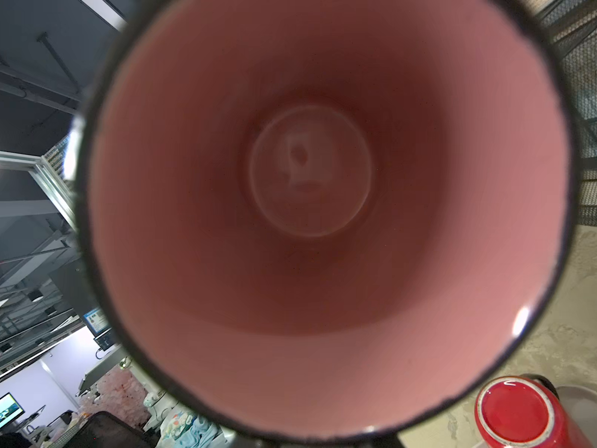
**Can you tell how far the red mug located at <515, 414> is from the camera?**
Approx. 24.7 cm.

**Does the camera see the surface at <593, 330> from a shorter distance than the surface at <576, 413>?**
No.

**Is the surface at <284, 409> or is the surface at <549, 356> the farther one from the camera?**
The surface at <549, 356>.

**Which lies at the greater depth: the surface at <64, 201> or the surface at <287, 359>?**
The surface at <64, 201>.

